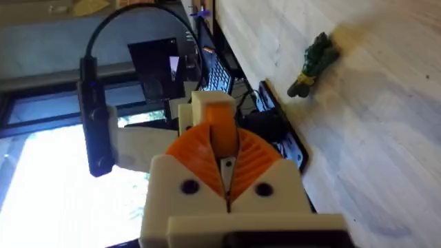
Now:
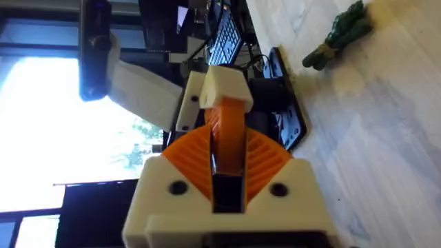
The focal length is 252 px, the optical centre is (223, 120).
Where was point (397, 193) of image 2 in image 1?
[404, 204]
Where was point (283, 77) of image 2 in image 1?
[275, 107]
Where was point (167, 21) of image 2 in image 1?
[161, 71]
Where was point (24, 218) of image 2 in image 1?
out of view
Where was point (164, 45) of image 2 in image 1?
[162, 94]
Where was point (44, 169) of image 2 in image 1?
[64, 239]
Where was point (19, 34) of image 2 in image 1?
[27, 112]
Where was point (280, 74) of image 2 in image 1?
[272, 105]
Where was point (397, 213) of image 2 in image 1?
[410, 225]
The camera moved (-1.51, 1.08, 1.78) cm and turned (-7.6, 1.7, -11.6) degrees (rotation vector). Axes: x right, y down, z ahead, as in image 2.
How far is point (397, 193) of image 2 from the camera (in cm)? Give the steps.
Match in image 1: (404, 204)
Lens distortion: small
Without the rotation = (404, 204) rotated by (7.6, -1.7, 11.6) degrees = (370, 199)
Parallax in x = 370 - 397 = -27 px
Pixels from centre = 370 - 223 = 147 px
Depth = (focal length * move right - pixels from centre * move ahead) / parallax = (252 * (-1.51) - 147 * 1.78) / (-27) = (-380.52 - 261.66) / (-27) = -642.18 / (-27) = 23.8 cm
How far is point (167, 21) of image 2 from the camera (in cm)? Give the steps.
Match in image 1: (161, 71)
Lens distortion: small
Without the rotation = (161, 71) rotated by (7.6, -1.7, 11.6) degrees = (166, 22)
Parallax in x = 166 - 167 = -1 px, too small to triangulate
Depth ~ 195.3 cm
